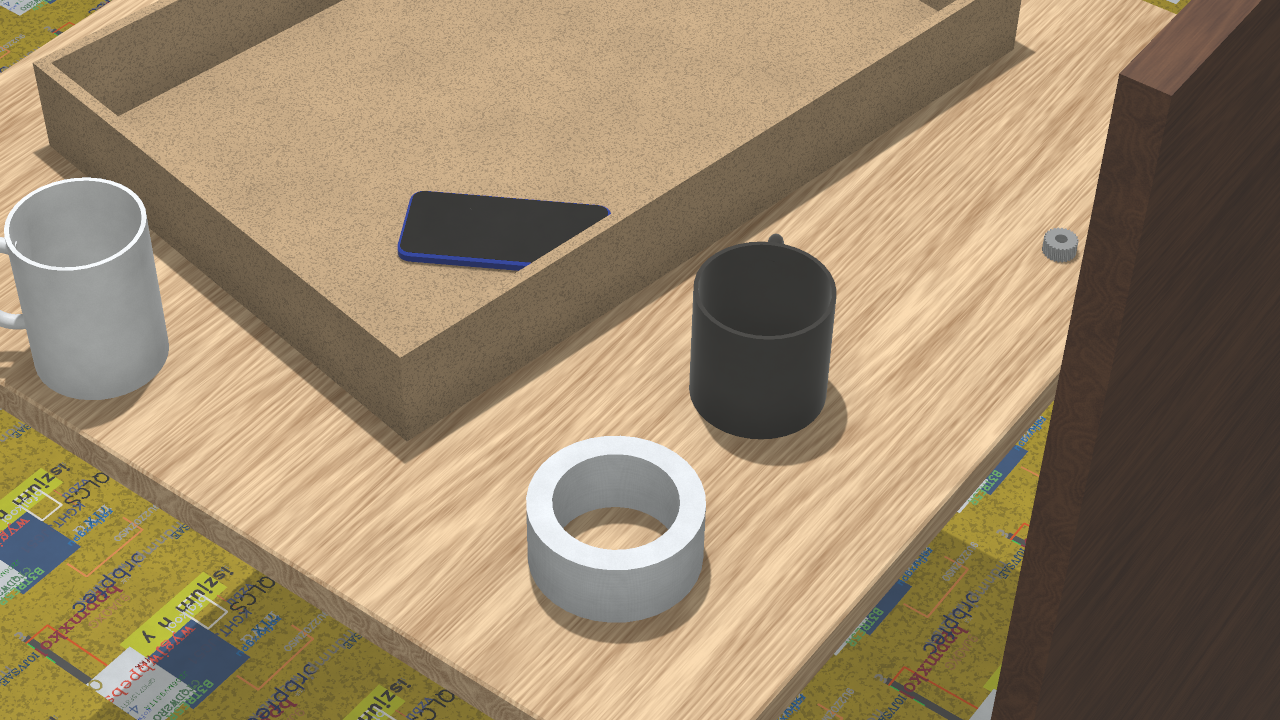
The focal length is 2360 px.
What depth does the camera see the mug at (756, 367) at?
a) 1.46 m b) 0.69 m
a
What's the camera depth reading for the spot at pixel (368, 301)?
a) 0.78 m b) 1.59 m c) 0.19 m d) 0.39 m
b
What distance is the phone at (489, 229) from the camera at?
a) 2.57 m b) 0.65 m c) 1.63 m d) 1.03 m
c
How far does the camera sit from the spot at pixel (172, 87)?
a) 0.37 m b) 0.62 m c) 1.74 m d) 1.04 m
c
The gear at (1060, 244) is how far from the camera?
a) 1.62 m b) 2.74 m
a
